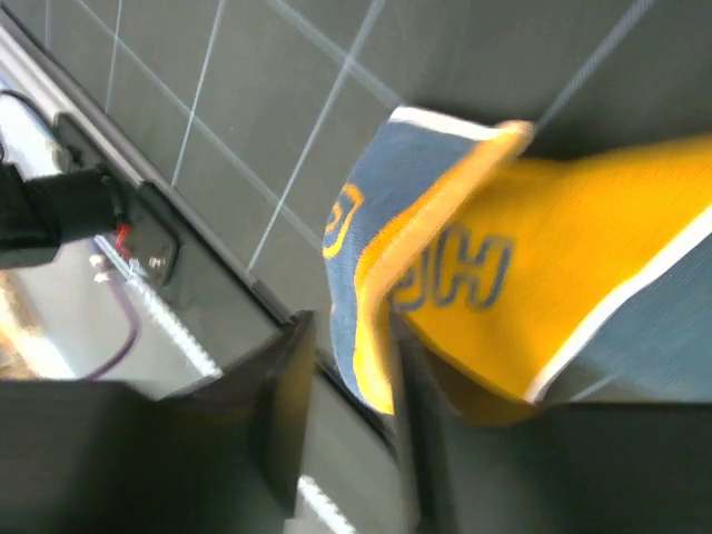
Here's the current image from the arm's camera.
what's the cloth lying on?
a dark surface with a light grid
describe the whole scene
A yellow and dark blue cloth with white edging lies bunched up on a dark, grid-lined surface, with the gripper's dark fingers in front of it. A metal rail runs along the edge of the surface on the left. Beyond the rail there's a black device with cables and a brighter, blurry background.
How far is the point at (x=225, y=309) from where the picture was taken in meters? A rough figure will do. Reply in plain English.
Judging by eye, the point at (x=225, y=309) is 0.38 meters from the camera.
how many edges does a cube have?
A cube has 12 edges.
Which one is more distant from the lens: the point at (x=304, y=377) or the towel at (x=534, y=289)? Reply in plain English.
Looking at the point at (x=304, y=377) and the towel at (x=534, y=289), the one further back is the towel at (x=534, y=289).
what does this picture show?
A close-up wrist or gripper camera view of dark gripper fingers at a folded yellow and blue cloth on a gridded mat.
How far does the point at (x=377, y=317) lie from the point of view of this shot in meters? A rough figure will do. Reply in plain English.
Judging by eye, the point at (x=377, y=317) is 0.17 meters from the camera.
